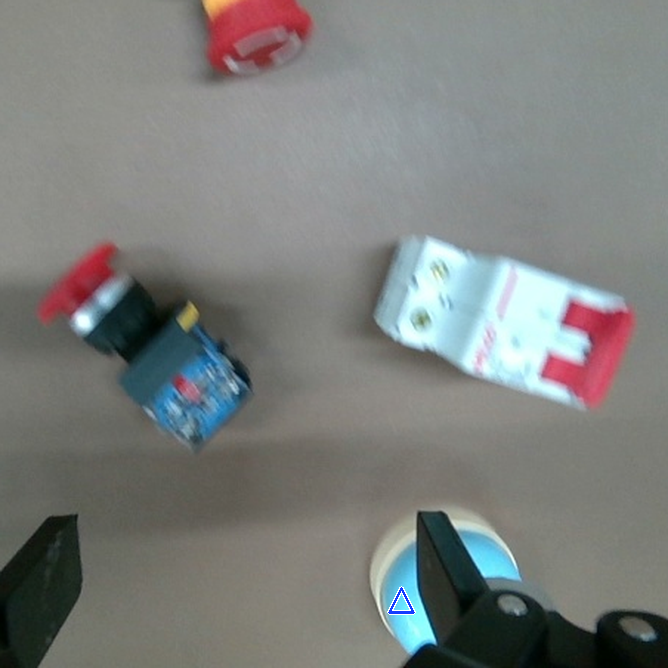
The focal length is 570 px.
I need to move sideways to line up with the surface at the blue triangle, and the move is 2in right.
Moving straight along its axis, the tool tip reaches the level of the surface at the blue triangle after 2in.
